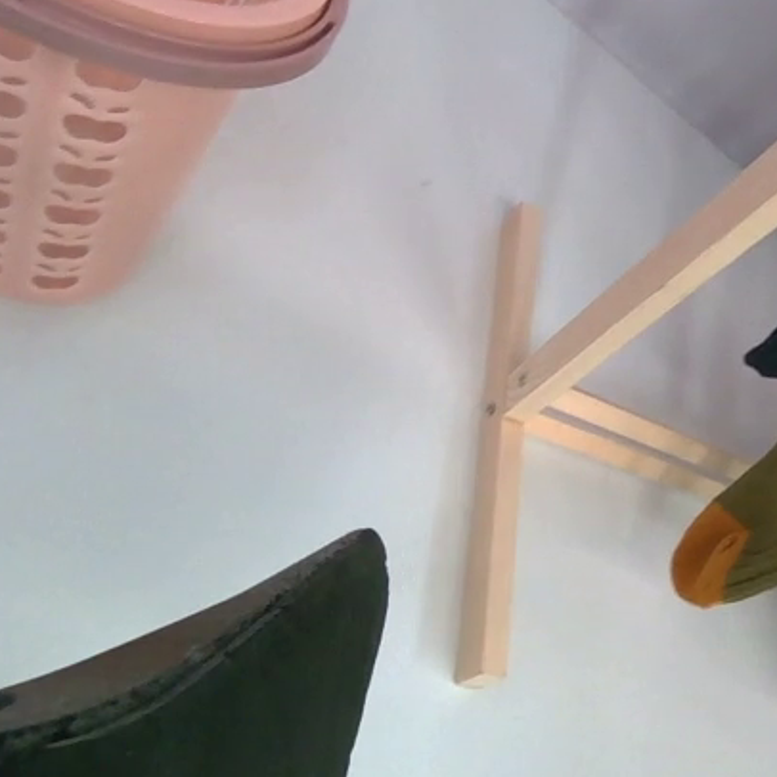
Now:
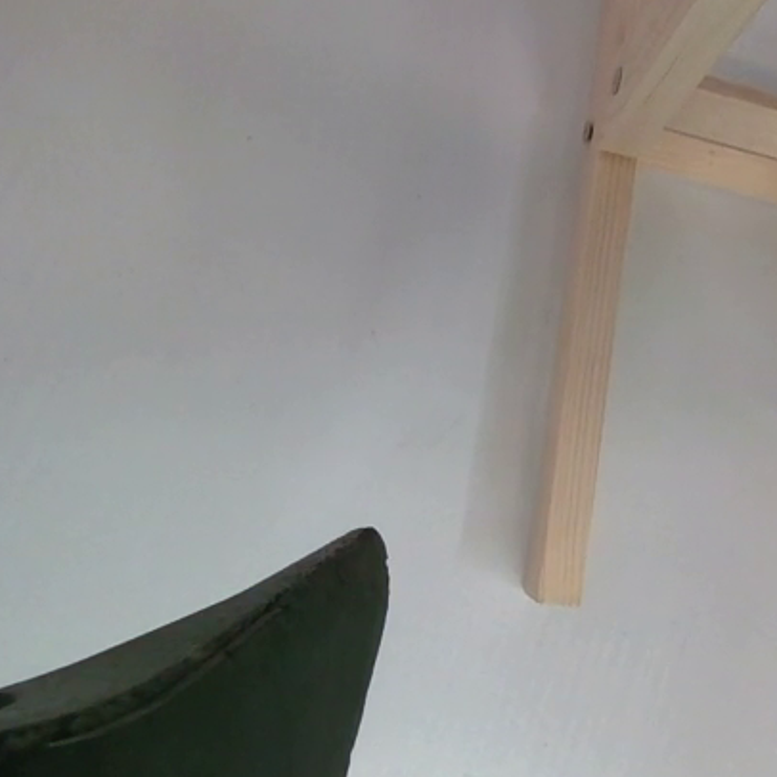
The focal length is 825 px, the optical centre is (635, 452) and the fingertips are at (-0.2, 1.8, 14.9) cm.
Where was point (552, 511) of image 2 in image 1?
[488, 612]
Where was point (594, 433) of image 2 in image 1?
[510, 568]
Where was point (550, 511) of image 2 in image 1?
[486, 613]
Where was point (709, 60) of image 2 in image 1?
[587, 368]
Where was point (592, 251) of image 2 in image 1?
[501, 469]
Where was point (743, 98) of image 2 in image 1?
[584, 394]
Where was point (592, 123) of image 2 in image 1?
[492, 404]
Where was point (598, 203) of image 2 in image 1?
[505, 444]
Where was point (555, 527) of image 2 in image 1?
[491, 622]
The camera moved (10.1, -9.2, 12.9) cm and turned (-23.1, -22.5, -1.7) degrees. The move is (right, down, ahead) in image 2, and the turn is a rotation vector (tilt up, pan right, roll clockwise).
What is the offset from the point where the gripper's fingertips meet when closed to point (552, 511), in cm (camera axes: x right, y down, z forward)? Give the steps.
Same point in image 1: (488, 612)
Lens distortion: small
With the camera's turn undone = (488, 612) rotated by (23.1, 22.5, 1.7) degrees = (821, 271)
Disparity in x = 821 - 552 = 269 px
Pixels from centre = 821 - 635 = 186 px
Depth = (focal length * move right - pixels from centre * move ahead) / disparity = (825 * 10.1 - 186 * 12.9) / 269 = (8332.5 - 2399.4) / 269 = 5933.1 / 269 = 22.1 cm
Right of the camera = (x - centre x) * depth / focal length = (552 - 635) * 22.1 / 825 = -2.2 cm
Down from the camera = (y - centre y) * depth / focal length = (511 - 452) * 22.1 / 825 = 1.6 cm
Offset = (right, down, depth) - fingertips = (-2.2, 1.6, 22.1) - (-0.2, 1.8, 14.9) = (-2.0, -0.2, 7.2) cm
Would closing now pinch that exact spot? no
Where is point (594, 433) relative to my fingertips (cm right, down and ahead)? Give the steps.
Same point in image 1: (510, 568)
Lens distortion: small
With the camera's turn undone = (510, 568) rotated by (23.1, 22.5, 1.7) degrees = (846, 225)
Disparity in x = 846 - 594 = 252 px
Pixels from centre = 846 - 635 = 211 px
Depth = (focal length * move right - pixels from centre * move ahead) / disparity = (825 * 10.1 - 211 * 12.9) / 252 = (8332.5 - 2721.9) / 252 = 5610.6 / 252 = 22.3 cm
Right of the camera = (x - centre x) * depth / focal length = (594 - 635) * 22.3 / 825 = -1.1 cm
Down from the camera = (y - centre y) * depth / focal length = (433 - 452) * 22.3 / 825 = -0.5 cm
Offset = (right, down, depth) - fingertips = (-1.1, -0.5, 22.3) - (-0.2, 1.8, 14.9) = (-0.9, -2.3, 7.4) cm
Would closing now pinch that exact spot? no
